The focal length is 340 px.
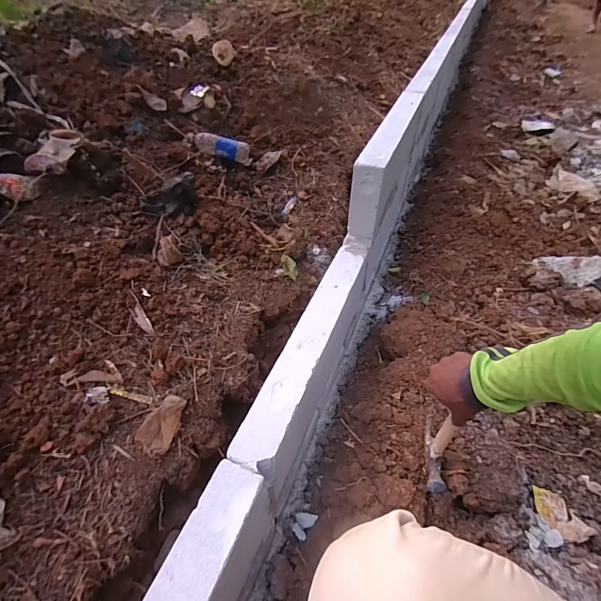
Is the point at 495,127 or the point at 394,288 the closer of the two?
the point at 394,288

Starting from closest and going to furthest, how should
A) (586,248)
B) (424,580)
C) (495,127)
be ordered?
(424,580), (586,248), (495,127)

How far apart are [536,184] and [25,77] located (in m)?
2.079

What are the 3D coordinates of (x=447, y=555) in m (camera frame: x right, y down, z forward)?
(0.118, 0.204, 0.272)

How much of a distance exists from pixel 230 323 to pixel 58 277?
0.370 m

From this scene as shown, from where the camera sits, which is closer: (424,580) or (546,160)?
(424,580)

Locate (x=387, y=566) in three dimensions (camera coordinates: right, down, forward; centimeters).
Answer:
(6.5, 19.8, 25.2)

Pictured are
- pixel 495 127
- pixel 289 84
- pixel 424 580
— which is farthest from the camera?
pixel 495 127

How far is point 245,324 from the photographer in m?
0.814

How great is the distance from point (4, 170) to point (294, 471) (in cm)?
96.1

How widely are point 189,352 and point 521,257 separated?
1146mm

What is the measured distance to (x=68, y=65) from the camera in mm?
1068

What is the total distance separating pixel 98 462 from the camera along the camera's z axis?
0.571m

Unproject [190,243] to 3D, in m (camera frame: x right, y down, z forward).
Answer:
(-0.285, -0.147, 0.874)

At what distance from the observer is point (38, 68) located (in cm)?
102.3

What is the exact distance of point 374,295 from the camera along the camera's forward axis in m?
1.146

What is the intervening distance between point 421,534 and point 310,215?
1.036 m

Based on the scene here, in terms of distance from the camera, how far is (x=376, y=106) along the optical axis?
186.0 centimetres

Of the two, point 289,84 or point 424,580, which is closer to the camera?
point 424,580

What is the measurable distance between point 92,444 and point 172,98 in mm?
1162

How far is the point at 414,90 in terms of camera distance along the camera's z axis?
1.181 meters

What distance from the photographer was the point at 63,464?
55.2 centimetres

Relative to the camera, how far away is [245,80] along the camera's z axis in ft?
4.819
